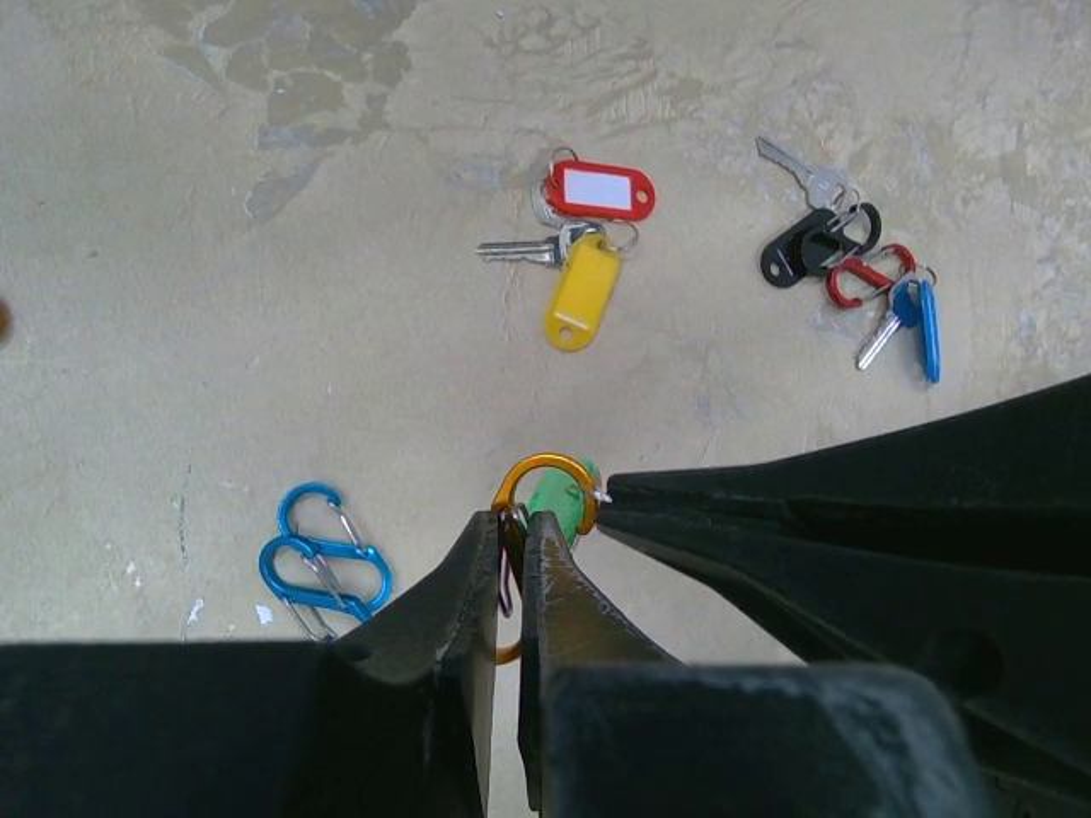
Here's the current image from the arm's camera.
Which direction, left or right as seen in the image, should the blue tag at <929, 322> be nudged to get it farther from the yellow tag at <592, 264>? right
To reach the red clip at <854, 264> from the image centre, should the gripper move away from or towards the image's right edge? towards
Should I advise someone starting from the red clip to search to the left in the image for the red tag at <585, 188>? yes
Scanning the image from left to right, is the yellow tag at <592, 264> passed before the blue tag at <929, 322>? yes
